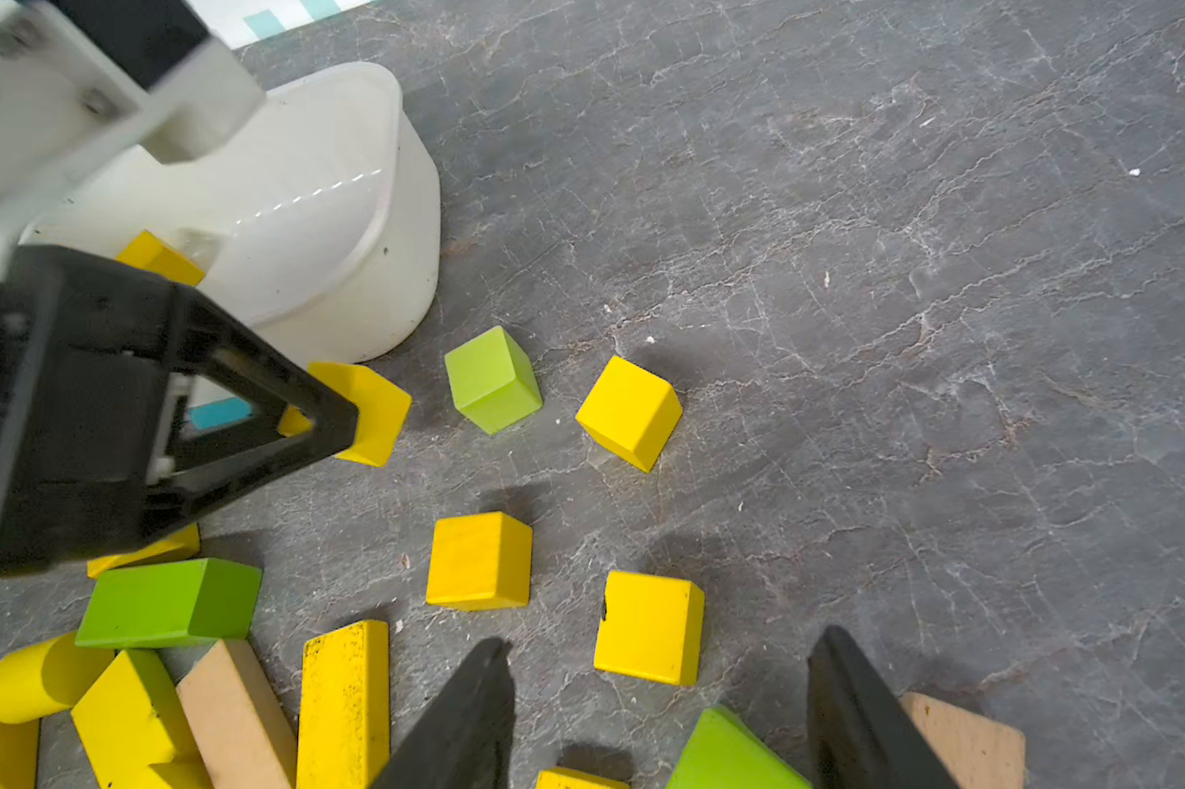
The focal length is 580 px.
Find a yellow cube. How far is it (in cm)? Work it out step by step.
Location: (479, 546)
Edges: (431, 558), (530, 563)
Apparent size = √((530 − 431)² + (563 − 558)²) = 99 px
Actual size ≈ 3.9 cm
Depth = focal length × actual size ÷ apparent size = 580 × 3.9 ÷ 99 = 22.8 cm
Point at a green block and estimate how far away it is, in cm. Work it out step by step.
Location: (168, 603)
Edges: (166, 564), (171, 646)
Apparent size = √((171 − 166)² + (646 − 564)²) = 82 px
Actual size ≈ 3.3 cm
Depth = focal length × actual size ÷ apparent size = 580 × 3.3 ÷ 82 = 23.3 cm
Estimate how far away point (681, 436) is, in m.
0.257
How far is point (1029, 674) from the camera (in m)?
0.190
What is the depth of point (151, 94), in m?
0.171
